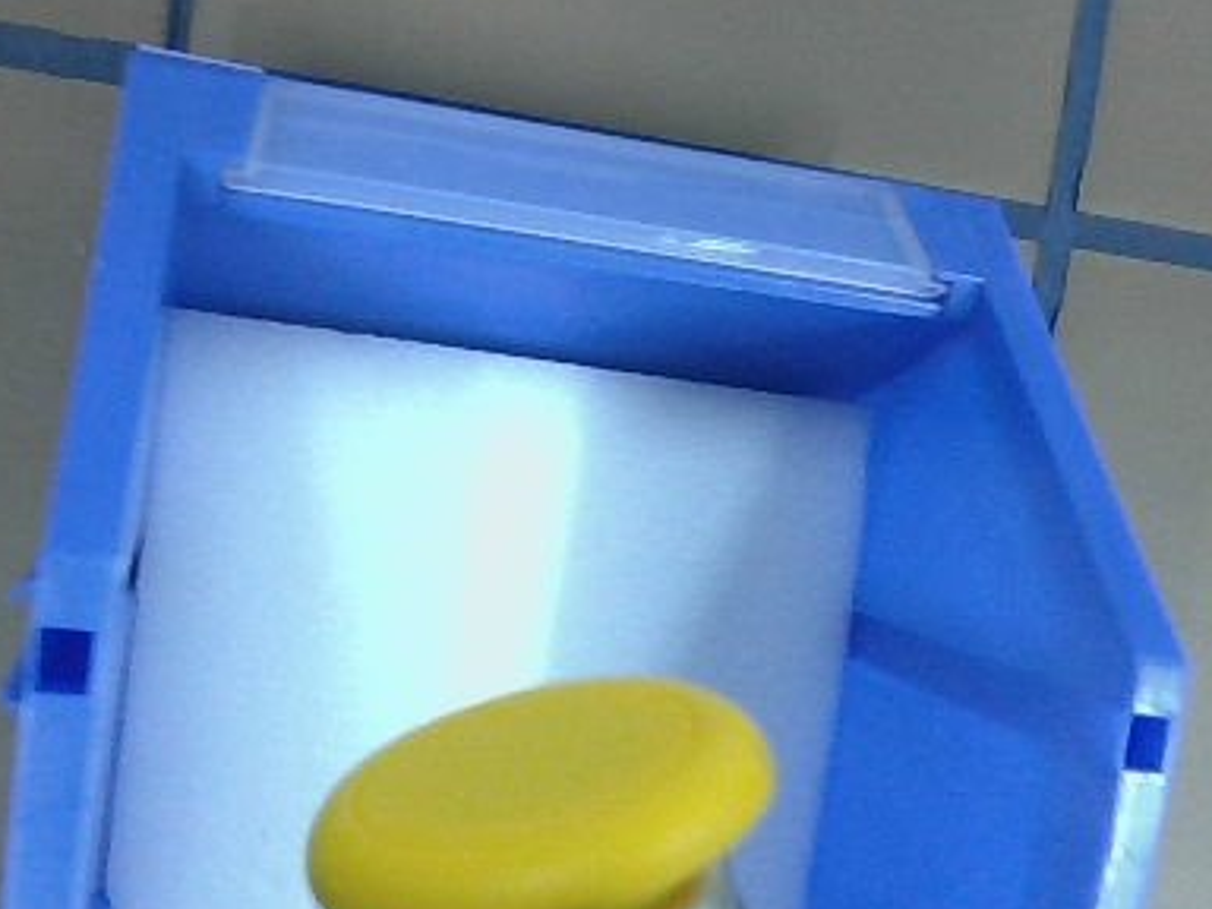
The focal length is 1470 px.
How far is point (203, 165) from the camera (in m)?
0.28
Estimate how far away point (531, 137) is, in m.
0.31
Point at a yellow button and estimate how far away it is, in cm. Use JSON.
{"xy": [553, 815], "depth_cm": 13.5}
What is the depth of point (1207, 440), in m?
0.42
